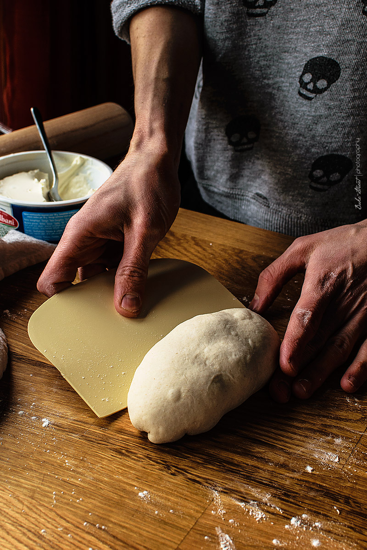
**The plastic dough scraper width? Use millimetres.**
around 129 mm

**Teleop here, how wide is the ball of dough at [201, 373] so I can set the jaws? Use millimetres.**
around 64 mm

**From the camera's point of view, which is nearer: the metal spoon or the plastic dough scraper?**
the plastic dough scraper

